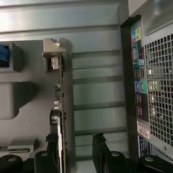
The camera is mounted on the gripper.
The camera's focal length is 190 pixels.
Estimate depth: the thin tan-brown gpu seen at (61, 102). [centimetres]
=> 20.4 centimetres.
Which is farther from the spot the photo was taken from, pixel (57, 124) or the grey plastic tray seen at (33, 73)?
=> The grey plastic tray seen at (33, 73).
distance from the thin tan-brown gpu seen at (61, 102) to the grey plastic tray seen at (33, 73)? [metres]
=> 0.096 metres.
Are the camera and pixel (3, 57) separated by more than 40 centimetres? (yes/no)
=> No.
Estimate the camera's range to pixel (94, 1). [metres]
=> 0.288 metres.
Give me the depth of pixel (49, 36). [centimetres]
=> 28.2 centimetres.
